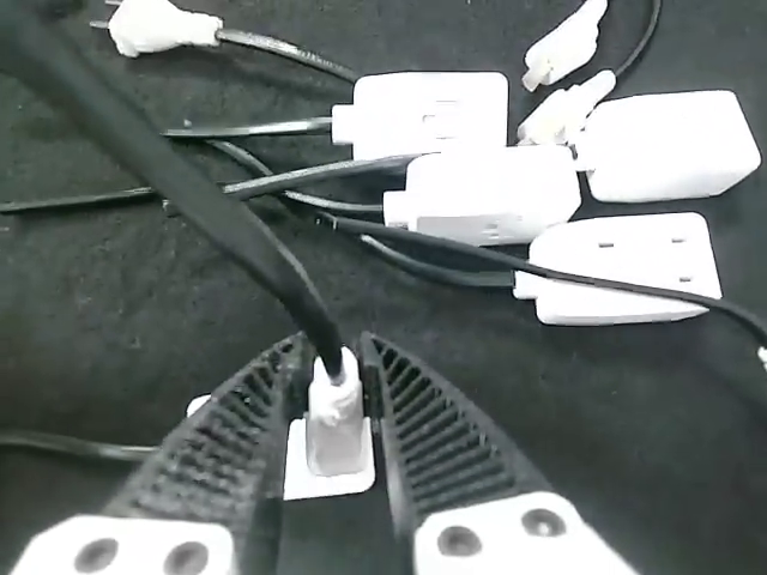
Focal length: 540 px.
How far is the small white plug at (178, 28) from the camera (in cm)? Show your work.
Actual size ≈ 4.8 cm
Edge pixels: (109, 28), (219, 28)
Apparent size = 219 − 109 = 110 px
Depth = focal length × actual size ÷ apparent size = 540 × 4.8 ÷ 110 = 23.6 cm
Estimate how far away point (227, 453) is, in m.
0.093
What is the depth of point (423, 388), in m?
0.117
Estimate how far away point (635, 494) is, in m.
0.166
